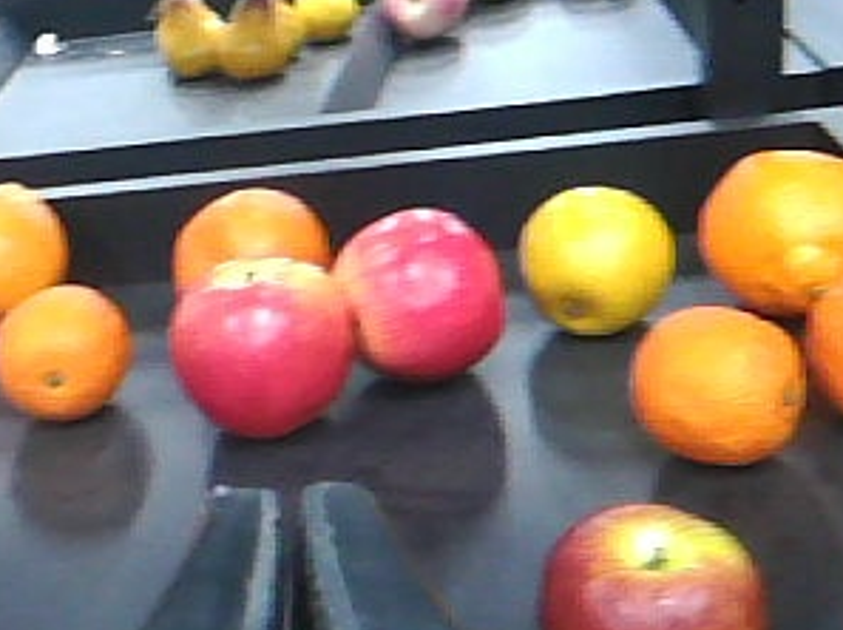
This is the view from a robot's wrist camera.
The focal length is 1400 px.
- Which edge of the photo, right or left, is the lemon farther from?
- Left
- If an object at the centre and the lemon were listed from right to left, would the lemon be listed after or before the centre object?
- Before
